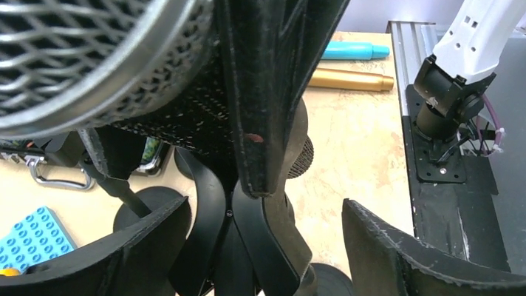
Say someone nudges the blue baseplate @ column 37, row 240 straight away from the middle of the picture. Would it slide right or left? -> Left.
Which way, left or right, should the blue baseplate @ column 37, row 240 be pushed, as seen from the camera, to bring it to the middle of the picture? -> Right.
